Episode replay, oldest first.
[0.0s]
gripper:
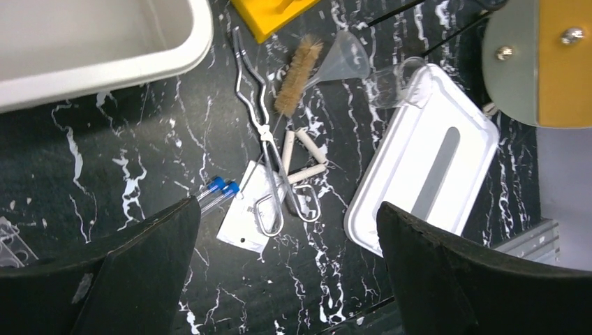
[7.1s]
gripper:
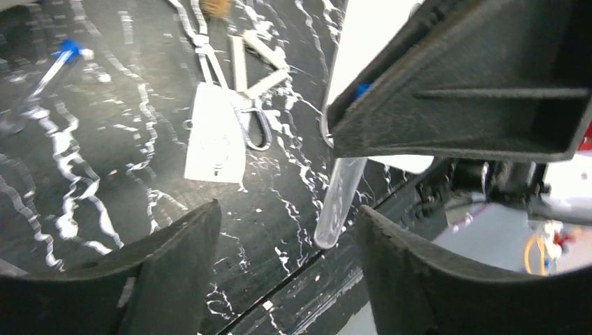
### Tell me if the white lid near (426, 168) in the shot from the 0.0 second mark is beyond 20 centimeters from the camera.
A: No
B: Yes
B

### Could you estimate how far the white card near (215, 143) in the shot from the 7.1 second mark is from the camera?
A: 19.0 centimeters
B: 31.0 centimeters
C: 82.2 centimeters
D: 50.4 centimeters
B

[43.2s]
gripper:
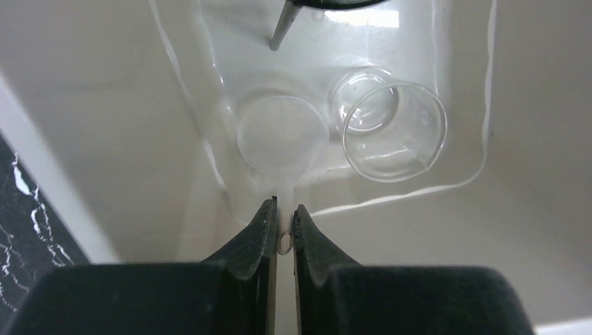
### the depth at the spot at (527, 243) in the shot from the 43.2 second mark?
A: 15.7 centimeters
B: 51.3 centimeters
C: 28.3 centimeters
A

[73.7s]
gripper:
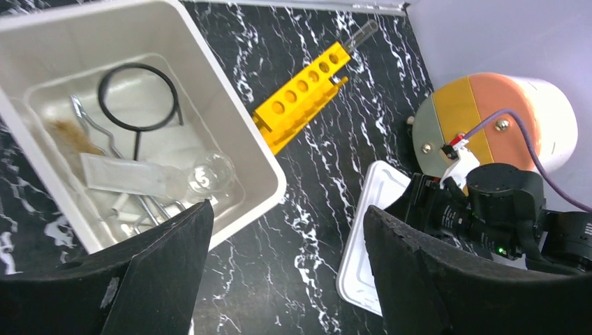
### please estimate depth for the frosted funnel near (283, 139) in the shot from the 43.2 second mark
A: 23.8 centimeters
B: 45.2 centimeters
A

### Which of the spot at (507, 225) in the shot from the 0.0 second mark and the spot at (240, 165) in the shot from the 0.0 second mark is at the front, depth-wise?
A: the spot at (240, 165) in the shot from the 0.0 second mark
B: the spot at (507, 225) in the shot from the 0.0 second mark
A

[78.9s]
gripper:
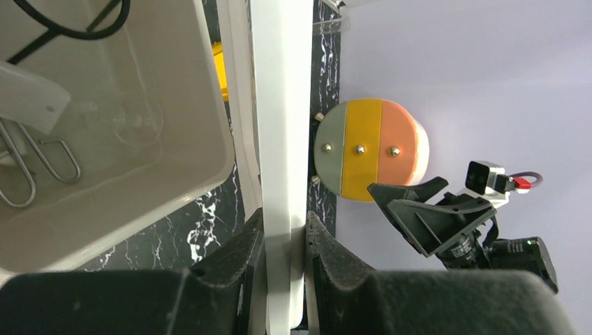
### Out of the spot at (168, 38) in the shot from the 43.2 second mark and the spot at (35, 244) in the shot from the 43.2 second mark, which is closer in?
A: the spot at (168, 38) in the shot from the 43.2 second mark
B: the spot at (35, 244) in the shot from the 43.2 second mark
A

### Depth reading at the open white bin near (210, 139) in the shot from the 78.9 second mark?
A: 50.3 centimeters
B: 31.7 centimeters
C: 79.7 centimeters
B

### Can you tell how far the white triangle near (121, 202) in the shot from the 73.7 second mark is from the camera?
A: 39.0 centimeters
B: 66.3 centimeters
A

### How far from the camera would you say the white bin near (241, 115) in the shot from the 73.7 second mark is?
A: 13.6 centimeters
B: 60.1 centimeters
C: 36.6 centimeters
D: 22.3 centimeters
C

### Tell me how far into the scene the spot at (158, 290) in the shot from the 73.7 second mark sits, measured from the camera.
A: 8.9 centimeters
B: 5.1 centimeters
A

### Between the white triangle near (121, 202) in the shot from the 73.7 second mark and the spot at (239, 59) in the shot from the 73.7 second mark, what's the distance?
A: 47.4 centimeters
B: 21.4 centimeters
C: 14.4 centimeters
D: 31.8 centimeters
D

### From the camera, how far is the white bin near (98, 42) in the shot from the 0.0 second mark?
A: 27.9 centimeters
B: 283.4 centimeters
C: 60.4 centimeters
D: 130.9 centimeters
A

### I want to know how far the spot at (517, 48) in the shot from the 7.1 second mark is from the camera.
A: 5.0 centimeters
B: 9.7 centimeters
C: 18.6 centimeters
B

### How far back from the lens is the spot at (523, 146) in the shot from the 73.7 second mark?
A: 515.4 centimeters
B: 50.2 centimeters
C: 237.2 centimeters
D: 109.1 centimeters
B

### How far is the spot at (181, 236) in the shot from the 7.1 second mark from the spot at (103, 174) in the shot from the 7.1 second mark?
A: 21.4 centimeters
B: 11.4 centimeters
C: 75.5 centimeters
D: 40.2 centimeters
A

